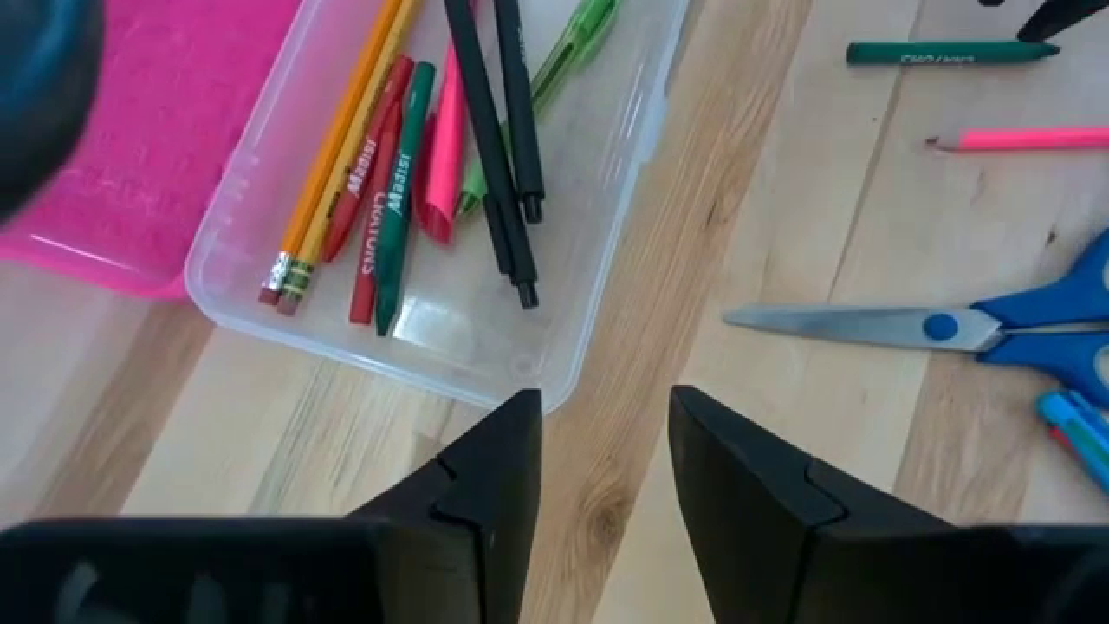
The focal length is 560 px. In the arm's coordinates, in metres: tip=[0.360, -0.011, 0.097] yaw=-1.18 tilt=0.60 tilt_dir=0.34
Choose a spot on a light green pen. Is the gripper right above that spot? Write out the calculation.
Light green pen: pixel (586, 32)
Where the gripper would land: (578, 436)
Error right in the image: about 0.004 m
Error up in the image: about 0.160 m
Image right, in the arm's axes = (cos(yaw), sin(yaw)) = (cos(-1.18), sin(-1.18)) = (0.381, -0.925)
Image up, in the arm's axes = (-sin(yaw), cos(yaw)) = (0.925, 0.381)
Move = error right * image right + error up * image up = 0.004 * (0.381, -0.925) + 0.160 * (0.925, 0.381) = (0.150, 0.057) m
Goal = tip + move = (0.360, -0.011) + (0.150, 0.057) = (0.510, 0.046) m
Length of the move = sqrt(0.150^2 + 0.057^2) = 0.160 m
Lined up (within 0.02 m)? 0.160 >= 0.02, so no
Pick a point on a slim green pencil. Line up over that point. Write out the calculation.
Slim green pencil: pixel (399, 198)
Where the gripper would land: (578, 436)
Error right in the image: about -0.067 m
Error up in the image: about 0.085 m
Image right, in the arm's axes = (cos(yaw), sin(yaw)) = (cos(-1.18), sin(-1.18)) = (0.381, -0.925)
Image up, in the arm's axes = (-sin(yaw), cos(yaw)) = (0.925, 0.381)
Move = error right * image right + error up * image up = -0.067 * (0.381, -0.925) + 0.085 * (0.925, 0.381) = (0.053, 0.094) m
Goal = tip + move = (0.360, -0.011) + (0.053, 0.094) = (0.413, 0.083) m
Length of the move = sqrt(0.053^2 + 0.094^2) = 0.108 m
Already lined up (within 0.02 m)? 0.108 >= 0.02, so no
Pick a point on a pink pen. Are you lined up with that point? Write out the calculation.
Pink pen: pixel (447, 144)
Where the gripper would land: (578, 436)
Error right in the image: about -0.050 m
Error up in the image: about 0.108 m
Image right, in the arm's axes = (cos(yaw), sin(yaw)) = (cos(-1.18), sin(-1.18)) = (0.381, -0.925)
Image up, in the arm's axes = (-sin(yaw), cos(yaw)) = (0.925, 0.381)
Move = error right * image right + error up * image up = -0.050 * (0.381, -0.925) + 0.108 * (0.925, 0.381) = (0.081, 0.087) m
Goal = tip + move = (0.360, -0.011) + (0.081, 0.087) = (0.441, 0.076) m
Length of the move = sqrt(0.081^2 + 0.087^2) = 0.119 m
Lined up (within 0.02 m)? 0.119 >= 0.02, so no
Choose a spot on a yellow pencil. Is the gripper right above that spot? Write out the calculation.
Yellow pencil: pixel (286, 257)
Where the gripper would land: (578, 436)
Error right in the image: about -0.109 m
Error up in the image: about 0.066 m
Image right, in the arm's axes = (cos(yaw), sin(yaw)) = (cos(-1.18), sin(-1.18)) = (0.381, -0.925)
Image up, in the arm's axes = (-sin(yaw), cos(yaw)) = (0.925, 0.381)
Move = error right * image right + error up * image up = -0.109 * (0.381, -0.925) + 0.066 * (0.925, 0.381) = (0.020, 0.126) m
Goal = tip + move = (0.360, -0.011) + (0.020, 0.126) = (0.380, 0.115) m
Length of the move = sqrt(0.020^2 + 0.126^2) = 0.128 m
Lined up (within 0.02 m)? 0.128 >= 0.02, so no
